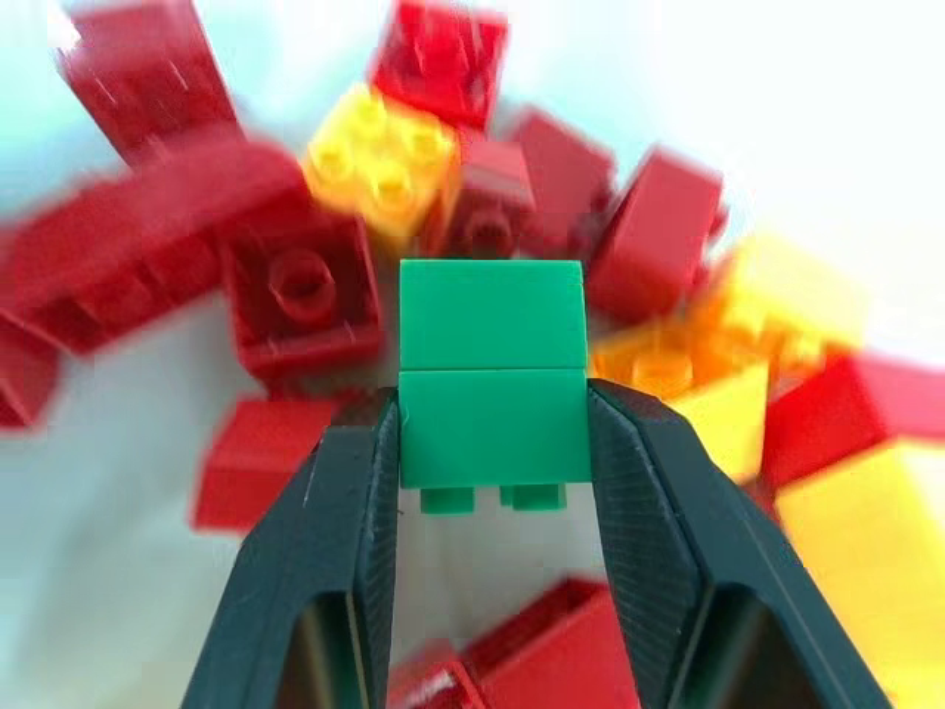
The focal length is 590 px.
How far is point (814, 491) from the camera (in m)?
0.122
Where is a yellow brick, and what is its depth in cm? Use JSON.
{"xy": [378, 158], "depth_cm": 13.3}
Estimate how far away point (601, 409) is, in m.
0.089
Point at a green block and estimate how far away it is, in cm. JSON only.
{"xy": [470, 313], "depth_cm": 9.9}
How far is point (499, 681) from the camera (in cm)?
10.4
